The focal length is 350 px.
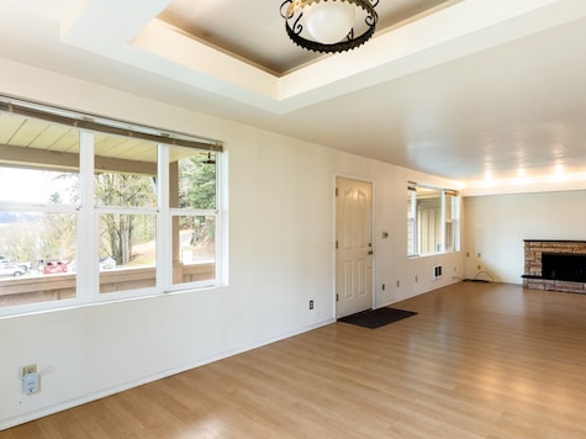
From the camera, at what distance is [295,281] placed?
4355 mm

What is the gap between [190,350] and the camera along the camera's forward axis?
11.0ft

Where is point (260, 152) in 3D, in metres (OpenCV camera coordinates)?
(-0.35, -0.75, 3.99)

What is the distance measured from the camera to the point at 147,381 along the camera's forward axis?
10.1ft

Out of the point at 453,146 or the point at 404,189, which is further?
the point at 404,189

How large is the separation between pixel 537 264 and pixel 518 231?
850mm

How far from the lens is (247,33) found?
242 cm

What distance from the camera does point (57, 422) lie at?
250 centimetres

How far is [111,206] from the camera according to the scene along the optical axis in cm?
305

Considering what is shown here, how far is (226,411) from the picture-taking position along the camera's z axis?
257cm

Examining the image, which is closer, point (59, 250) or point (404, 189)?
point (59, 250)

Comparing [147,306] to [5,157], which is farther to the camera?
[147,306]

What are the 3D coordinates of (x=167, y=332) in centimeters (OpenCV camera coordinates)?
(-112, 102, 321)

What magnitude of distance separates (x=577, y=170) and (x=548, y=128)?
369 cm

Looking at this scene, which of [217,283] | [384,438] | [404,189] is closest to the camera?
[384,438]

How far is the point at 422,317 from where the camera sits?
5.03 m

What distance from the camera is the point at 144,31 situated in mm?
2195

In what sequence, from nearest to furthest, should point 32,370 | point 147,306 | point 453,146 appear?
point 32,370 < point 147,306 < point 453,146

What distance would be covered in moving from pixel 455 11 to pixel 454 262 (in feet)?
23.8

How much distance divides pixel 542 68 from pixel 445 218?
6110mm

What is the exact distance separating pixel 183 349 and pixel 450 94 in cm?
326

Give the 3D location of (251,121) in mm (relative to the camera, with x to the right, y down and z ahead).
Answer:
(-419, -1006, 3692)

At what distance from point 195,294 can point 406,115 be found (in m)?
2.68
